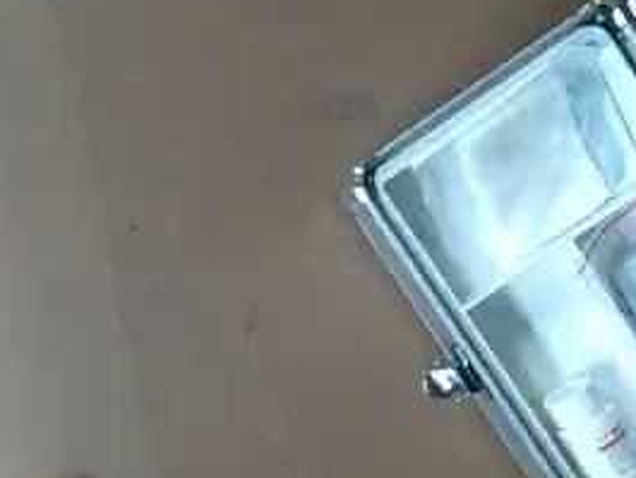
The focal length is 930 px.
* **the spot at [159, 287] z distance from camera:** 60 centimetres.
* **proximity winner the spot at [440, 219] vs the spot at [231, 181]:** The spot at [440, 219].
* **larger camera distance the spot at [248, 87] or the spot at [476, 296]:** The spot at [248, 87].
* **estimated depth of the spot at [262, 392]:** 61 centimetres.
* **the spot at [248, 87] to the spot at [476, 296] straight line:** 21 centimetres.
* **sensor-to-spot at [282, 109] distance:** 61 centimetres.
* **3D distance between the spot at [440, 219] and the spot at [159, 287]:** 20 centimetres.
